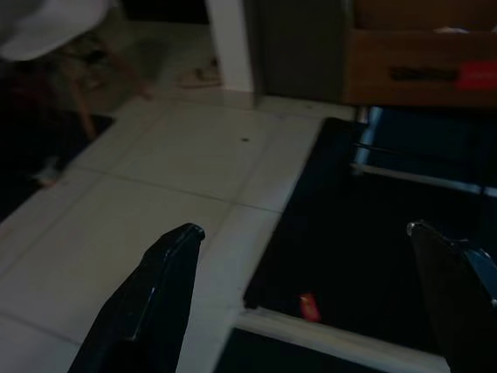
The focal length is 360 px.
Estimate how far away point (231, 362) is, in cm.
83.6
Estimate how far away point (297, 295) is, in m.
0.938
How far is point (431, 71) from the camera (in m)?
0.768
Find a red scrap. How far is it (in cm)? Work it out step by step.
Location: (308, 306)
Opposite edges: (305, 294), (312, 322)
Size in the image = sqrt((312 - 305)^2 + (322 - 294)^2) = 29 px
Actual size ≈ 7.3 cm
Depth = focal length * actual size / size in the image = 360 * 7.3 / 29 = 90.6 cm
